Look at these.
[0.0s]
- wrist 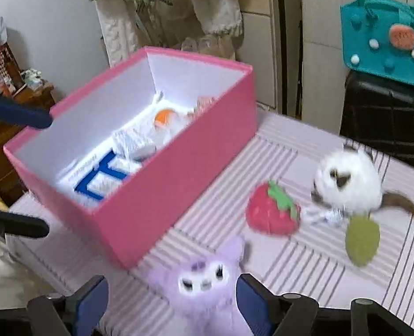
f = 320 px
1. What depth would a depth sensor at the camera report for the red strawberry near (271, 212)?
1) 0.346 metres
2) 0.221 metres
1
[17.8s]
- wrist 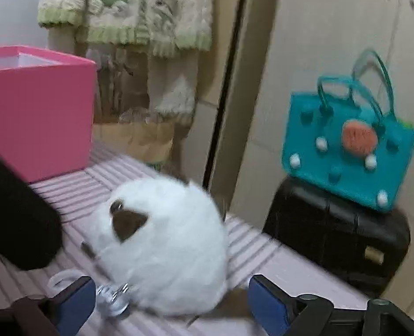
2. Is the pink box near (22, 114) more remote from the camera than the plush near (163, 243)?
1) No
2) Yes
2
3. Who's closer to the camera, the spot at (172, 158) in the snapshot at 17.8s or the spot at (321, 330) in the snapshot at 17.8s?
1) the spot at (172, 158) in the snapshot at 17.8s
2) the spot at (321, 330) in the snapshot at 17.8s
2
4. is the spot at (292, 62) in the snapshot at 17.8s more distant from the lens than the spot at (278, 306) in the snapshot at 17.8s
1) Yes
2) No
1
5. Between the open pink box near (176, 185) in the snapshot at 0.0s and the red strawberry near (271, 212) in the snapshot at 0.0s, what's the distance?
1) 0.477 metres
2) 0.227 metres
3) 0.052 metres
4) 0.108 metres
4
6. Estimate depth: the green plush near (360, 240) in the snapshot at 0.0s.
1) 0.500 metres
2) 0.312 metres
2
